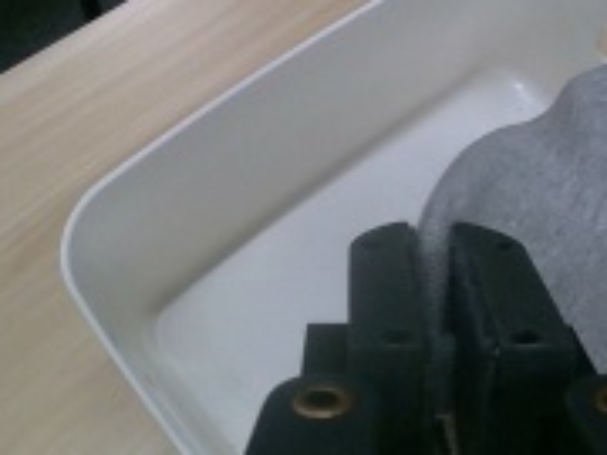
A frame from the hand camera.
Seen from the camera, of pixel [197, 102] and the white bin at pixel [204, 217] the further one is pixel [197, 102].
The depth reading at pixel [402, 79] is 15.1 inches.
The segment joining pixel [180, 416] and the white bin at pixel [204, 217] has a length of 3.7 inches.
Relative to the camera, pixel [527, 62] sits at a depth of 16.1 inches.
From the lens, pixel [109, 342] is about 10.1 inches away.
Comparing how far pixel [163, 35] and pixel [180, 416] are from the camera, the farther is pixel [163, 35].
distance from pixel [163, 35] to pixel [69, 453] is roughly 9.7 inches
